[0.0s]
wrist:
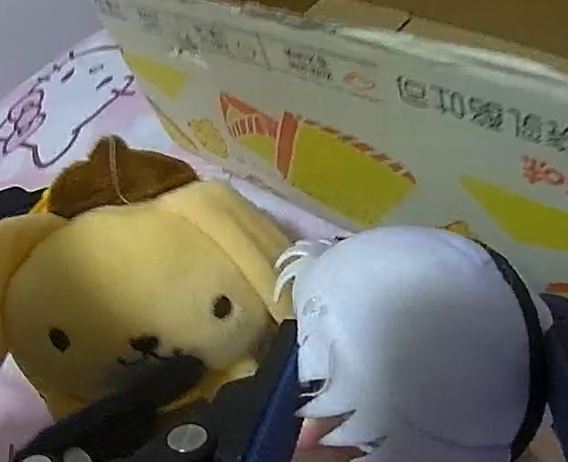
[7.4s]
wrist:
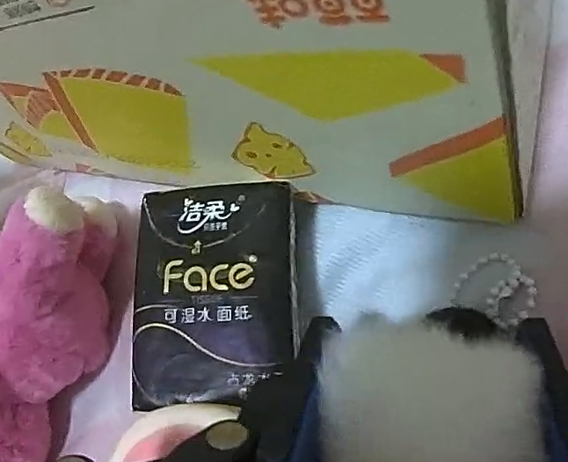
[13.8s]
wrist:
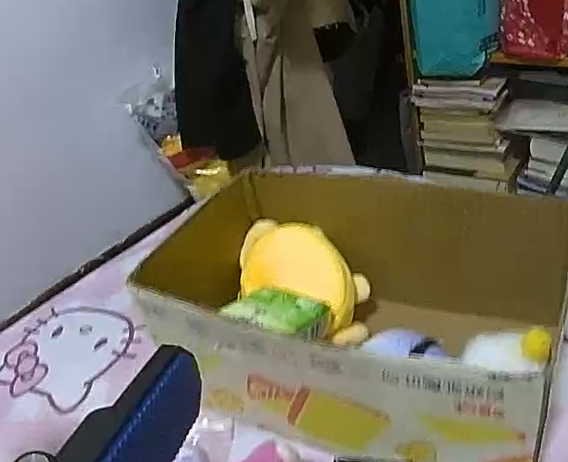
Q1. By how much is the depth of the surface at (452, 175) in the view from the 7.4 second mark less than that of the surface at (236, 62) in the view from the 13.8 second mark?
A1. 41 inches

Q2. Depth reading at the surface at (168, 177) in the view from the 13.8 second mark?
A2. About 57 inches

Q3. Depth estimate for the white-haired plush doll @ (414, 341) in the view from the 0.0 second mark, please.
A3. About 4 inches

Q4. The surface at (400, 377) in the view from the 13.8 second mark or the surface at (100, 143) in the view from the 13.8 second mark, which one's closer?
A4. The surface at (400, 377) in the view from the 13.8 second mark

